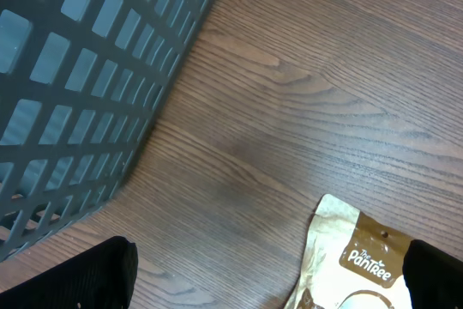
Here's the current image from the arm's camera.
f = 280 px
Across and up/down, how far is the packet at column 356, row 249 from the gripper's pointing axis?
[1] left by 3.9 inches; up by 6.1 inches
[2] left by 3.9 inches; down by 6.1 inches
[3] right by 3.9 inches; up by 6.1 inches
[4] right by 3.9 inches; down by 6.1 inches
4
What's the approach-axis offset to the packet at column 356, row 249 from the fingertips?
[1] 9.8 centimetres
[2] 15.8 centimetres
2
